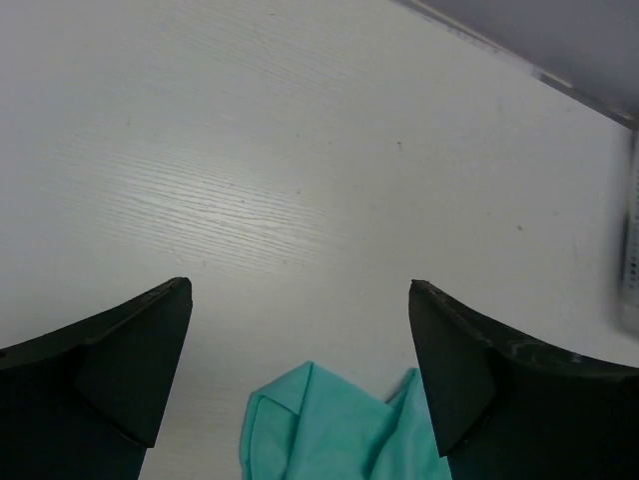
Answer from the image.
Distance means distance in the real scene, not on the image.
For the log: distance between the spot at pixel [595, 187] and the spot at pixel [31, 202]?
~27.3in
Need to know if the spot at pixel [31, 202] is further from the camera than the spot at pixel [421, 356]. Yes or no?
Yes
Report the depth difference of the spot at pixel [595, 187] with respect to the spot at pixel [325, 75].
~5.7in
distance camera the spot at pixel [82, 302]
~12.9in
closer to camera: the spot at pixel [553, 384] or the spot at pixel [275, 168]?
The spot at pixel [553, 384]
